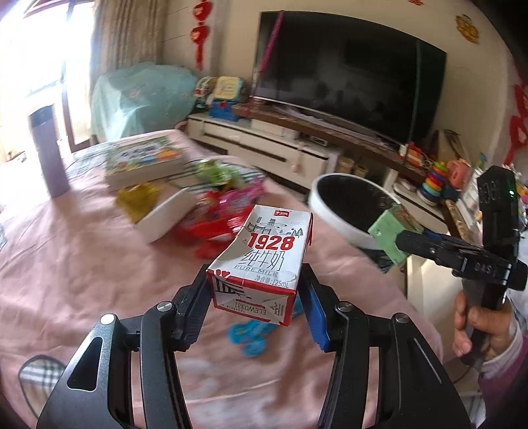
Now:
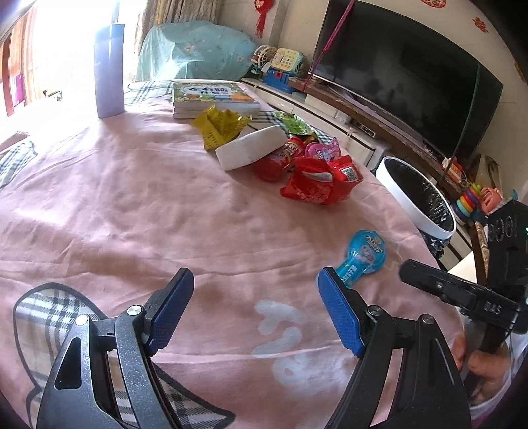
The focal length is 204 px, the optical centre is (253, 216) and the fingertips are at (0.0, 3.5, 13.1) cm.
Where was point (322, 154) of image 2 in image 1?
[240, 201]
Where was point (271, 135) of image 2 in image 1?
[178, 203]
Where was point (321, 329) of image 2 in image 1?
[237, 378]
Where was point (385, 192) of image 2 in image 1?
[316, 220]
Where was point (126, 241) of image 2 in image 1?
[81, 319]
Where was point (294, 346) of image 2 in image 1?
[214, 393]
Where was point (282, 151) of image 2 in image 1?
[194, 213]
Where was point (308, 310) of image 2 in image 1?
[222, 363]
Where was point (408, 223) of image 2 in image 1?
[345, 246]
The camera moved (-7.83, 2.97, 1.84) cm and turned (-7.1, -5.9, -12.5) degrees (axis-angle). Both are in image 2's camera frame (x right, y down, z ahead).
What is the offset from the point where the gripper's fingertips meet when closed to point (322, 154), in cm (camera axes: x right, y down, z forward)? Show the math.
Match in image 1: (240, 201)
Lens distortion: too large to triangulate
Depth: about 26.3 cm
Right of the camera: about 9.6 cm
Down from the camera: about -8.7 cm
Offset = (right, down, depth) - fingertips = (9.6, -8.7, 26.3) - (0.0, 3.5, 13.1) = (9.6, -12.2, 13.2) cm
Would closing now pinch that exact spot? no
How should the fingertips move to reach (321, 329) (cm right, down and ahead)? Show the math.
Match in image 1: (237, 378)
Lens distortion: too large to triangulate
Depth: about 13.1 cm
Right of the camera: about 5.1 cm
Down from the camera: about 8.5 cm
Offset = (right, down, depth) - fingertips = (5.1, 8.5, 13.1) - (0.0, 3.5, 13.1) = (5.1, 5.0, 0.0) cm
Would closing now pinch that exact spot? no
